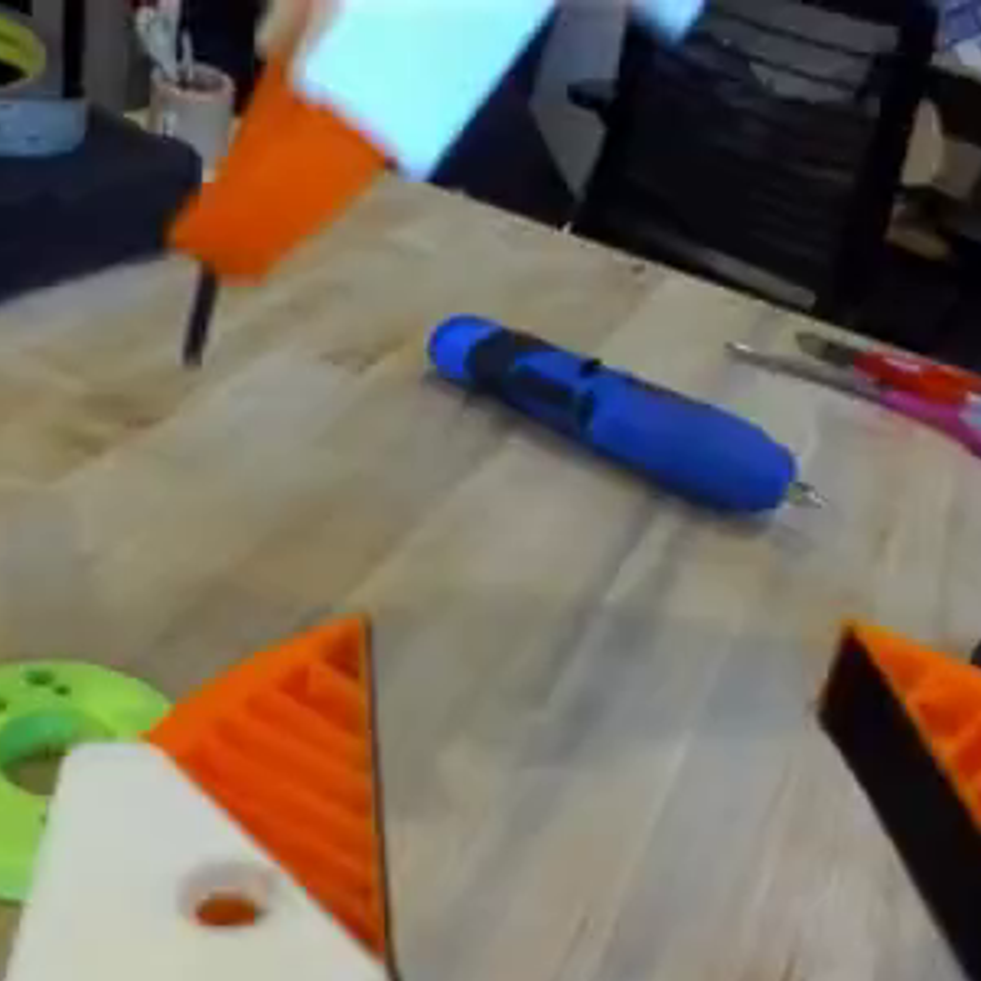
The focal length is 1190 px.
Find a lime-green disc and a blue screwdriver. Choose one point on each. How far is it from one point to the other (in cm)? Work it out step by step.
Lime-green disc: at (40, 705), depth ≈ 37.3 cm
Blue screwdriver: at (699, 451), depth ≈ 59.1 cm
Gap in the image plane ≈ 29.6 cm
Depth gap = 59.1 - 37.3 = 21.8 cm
Distance = sqrt(gap in the image plane^2 + depth gap^2) = sqrt(29.6^2 + 21.8^2) = 36.8 cm
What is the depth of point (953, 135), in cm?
180.2
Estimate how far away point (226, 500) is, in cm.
53.1
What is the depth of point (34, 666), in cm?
38.7
